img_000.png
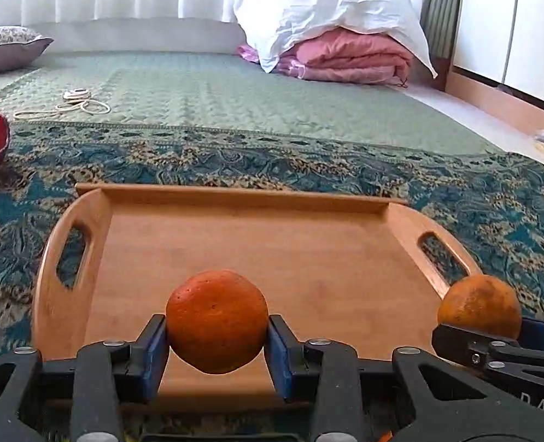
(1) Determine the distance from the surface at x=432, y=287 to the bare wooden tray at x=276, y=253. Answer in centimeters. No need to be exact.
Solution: 15 centimetres.
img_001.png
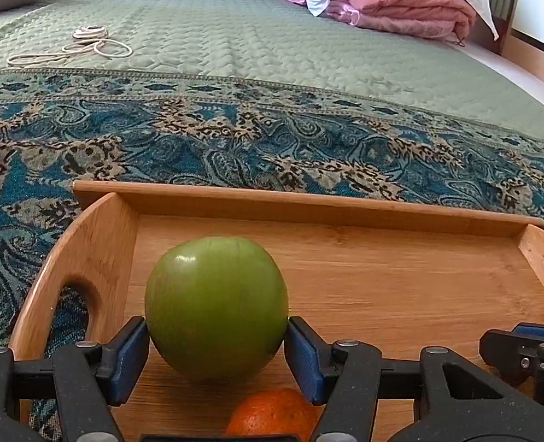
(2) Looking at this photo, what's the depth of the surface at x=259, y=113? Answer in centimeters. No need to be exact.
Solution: 40 centimetres.
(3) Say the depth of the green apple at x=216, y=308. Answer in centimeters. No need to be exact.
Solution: 12 centimetres.
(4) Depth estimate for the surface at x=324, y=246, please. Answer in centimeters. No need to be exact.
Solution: 25 centimetres.
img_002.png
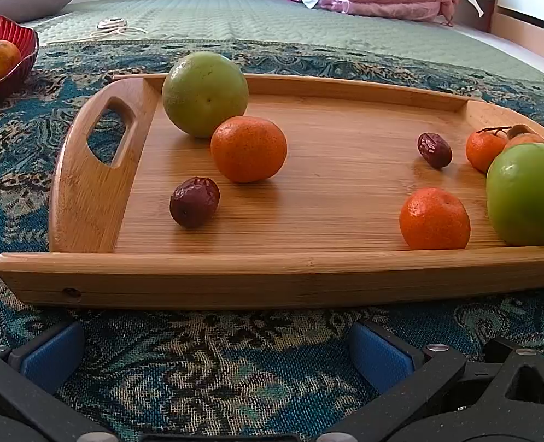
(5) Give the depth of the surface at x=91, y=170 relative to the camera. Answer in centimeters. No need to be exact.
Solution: 19 centimetres.
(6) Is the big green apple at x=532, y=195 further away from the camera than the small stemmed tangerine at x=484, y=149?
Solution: Nope.
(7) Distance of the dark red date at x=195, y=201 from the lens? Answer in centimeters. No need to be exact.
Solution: 18 centimetres.
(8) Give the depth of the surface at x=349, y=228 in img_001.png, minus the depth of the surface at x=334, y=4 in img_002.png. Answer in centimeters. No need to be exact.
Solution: -94 centimetres.
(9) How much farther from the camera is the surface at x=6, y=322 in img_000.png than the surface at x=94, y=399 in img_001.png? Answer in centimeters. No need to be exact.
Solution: 17 centimetres.
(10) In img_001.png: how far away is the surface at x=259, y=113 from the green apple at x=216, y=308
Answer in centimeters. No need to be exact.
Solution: 31 centimetres.
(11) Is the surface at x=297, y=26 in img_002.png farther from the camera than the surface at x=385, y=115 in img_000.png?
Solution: Nope.
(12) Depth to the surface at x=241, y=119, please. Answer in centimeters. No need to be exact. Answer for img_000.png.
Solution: 80 centimetres.
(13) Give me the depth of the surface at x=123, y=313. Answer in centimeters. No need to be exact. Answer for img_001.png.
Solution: 18 centimetres.
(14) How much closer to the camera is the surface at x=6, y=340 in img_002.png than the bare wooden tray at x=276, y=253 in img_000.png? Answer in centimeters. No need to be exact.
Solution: 24 centimetres.
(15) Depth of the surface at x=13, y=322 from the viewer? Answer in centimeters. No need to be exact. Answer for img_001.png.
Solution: 17 centimetres.
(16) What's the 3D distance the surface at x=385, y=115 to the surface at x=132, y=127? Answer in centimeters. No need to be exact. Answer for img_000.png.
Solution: 67 centimetres.
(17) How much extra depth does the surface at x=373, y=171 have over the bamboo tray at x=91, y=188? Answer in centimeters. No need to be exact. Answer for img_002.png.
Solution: 7 centimetres.
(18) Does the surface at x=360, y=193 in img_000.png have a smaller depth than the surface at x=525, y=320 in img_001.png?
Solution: Nope.
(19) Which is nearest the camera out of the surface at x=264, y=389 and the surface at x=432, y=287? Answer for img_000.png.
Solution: The surface at x=264, y=389.
